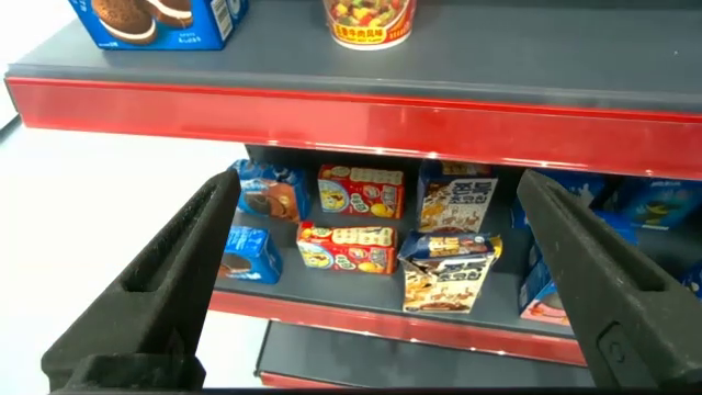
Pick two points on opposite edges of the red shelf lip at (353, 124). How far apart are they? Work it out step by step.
Real span ≈ 3.9 cm
Endpoints: (352, 151), (356, 94)
Span in the image = √((356 - 352)² + (151 - 94)²) = 57 px
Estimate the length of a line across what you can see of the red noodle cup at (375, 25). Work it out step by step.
Real span ≈ 6.0 cm
Endpoints: (328, 25), (411, 25)
Span in the image = 411 - 328 = 83 px
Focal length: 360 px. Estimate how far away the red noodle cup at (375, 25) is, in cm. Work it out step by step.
Depth = focal length · real span / span in the image = 360 · 6.0 / 83 = 26.0 cm
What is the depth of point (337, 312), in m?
0.554
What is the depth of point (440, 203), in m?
0.539
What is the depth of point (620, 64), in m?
0.232
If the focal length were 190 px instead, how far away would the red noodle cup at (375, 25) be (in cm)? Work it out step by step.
Depth = focal length · real span / span in the image = 190 · 6.0 / 83 = 13.7 cm
